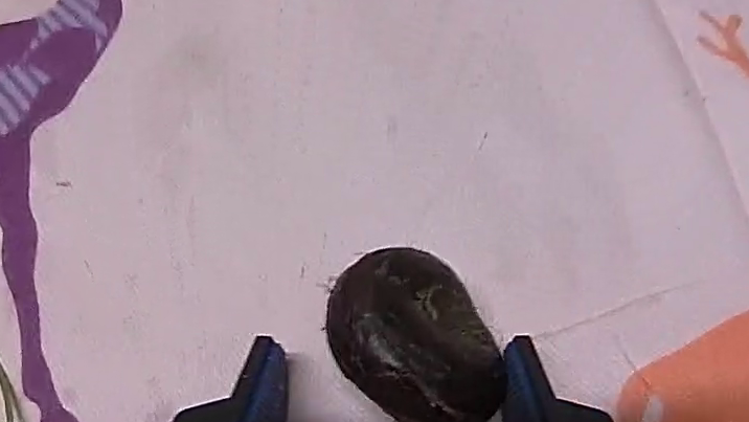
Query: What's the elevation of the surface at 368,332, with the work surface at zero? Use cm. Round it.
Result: Its height is 2 centimetres.
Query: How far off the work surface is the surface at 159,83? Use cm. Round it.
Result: Its height is 0 centimetres.
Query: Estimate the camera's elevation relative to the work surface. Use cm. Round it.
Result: It's 12 centimetres up.
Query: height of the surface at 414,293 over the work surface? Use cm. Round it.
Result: It's 2 centimetres up.
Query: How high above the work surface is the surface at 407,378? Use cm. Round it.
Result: Its height is 2 centimetres.
